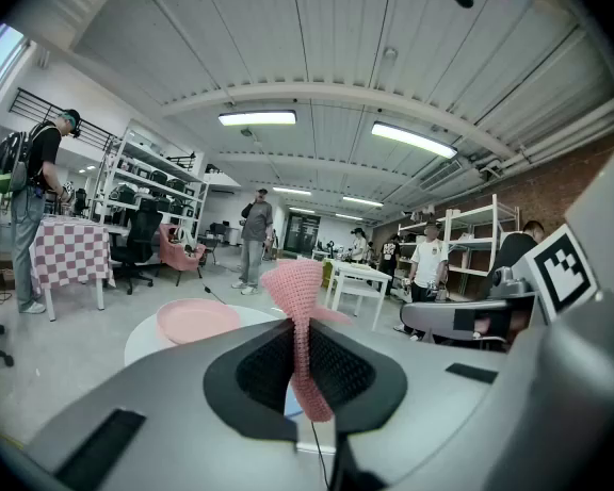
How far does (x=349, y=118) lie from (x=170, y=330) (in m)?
2.92

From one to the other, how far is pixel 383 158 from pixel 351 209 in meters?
2.52

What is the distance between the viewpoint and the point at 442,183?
8.363 feet

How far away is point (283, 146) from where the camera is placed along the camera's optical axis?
10.060ft

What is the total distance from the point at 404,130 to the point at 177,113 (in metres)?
3.77

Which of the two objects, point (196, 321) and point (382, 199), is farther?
point (382, 199)

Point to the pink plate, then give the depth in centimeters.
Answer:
[198, 321], 42.4 centimeters

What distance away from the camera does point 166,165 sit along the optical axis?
2023 mm

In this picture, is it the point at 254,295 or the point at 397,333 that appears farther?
the point at 254,295

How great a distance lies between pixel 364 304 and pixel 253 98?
3.86m

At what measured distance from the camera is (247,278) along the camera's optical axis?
258.8cm

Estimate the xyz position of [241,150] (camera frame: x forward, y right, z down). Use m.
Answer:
(3.394, -1.588, -2.324)

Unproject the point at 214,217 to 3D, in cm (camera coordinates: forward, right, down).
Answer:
(534.2, -338.0, -100.6)

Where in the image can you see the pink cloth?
[304,331]

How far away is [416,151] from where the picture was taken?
7.662 feet

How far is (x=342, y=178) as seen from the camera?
407.4 centimetres

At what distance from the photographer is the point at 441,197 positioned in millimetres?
3235

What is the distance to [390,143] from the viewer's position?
232.8 cm

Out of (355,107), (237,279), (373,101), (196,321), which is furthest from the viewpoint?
(237,279)
